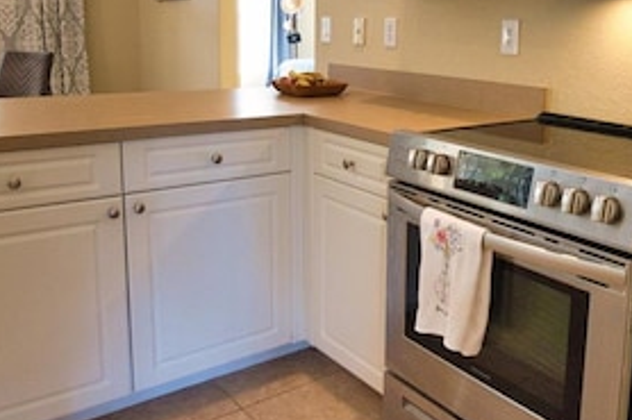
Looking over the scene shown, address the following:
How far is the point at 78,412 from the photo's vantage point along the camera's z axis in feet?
7.15

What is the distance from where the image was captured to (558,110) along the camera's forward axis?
2017mm

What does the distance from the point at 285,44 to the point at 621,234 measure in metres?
7.49

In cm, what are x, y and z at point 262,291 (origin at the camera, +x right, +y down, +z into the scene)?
(-16, 27, 236)

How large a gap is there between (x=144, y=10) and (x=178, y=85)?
828mm

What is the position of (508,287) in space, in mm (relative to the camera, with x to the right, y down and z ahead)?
(455, 179, 1531)

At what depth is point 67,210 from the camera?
1.96m

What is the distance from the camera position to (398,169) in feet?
5.84

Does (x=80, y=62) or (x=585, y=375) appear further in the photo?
(x=80, y=62)

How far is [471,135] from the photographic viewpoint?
173 cm

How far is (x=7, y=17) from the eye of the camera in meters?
4.82

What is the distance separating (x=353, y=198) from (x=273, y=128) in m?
0.38

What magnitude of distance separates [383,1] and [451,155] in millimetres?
1308

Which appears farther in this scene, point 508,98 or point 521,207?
point 508,98

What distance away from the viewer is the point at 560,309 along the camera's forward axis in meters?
1.40

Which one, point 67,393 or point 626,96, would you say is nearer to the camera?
point 626,96

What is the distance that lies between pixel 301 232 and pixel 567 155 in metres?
1.09

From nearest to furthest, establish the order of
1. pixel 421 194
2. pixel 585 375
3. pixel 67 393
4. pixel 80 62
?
pixel 585 375 → pixel 421 194 → pixel 67 393 → pixel 80 62

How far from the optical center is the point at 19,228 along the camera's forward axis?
192 centimetres

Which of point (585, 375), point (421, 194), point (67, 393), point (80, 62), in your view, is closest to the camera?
point (585, 375)

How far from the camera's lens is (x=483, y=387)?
5.41ft

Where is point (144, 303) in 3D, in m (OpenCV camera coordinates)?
(-0.50, 0.27, 2.16)

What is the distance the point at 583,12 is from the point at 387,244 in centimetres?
92
